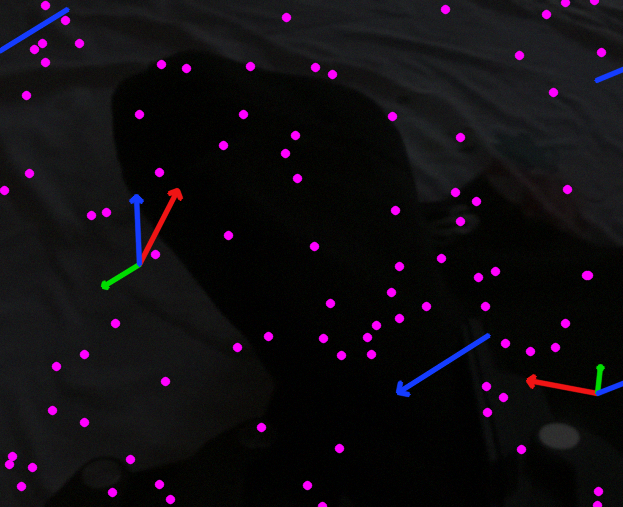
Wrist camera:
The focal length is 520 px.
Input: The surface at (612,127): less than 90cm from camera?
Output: yes
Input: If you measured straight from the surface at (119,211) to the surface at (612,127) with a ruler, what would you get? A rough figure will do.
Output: about 41cm
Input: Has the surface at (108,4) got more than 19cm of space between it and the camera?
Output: yes
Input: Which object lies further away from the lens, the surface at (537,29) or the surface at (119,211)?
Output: the surface at (537,29)
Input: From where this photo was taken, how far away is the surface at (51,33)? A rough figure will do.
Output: about 35cm
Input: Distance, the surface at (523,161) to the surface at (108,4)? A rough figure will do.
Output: about 36cm
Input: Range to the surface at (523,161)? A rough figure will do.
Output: about 35cm
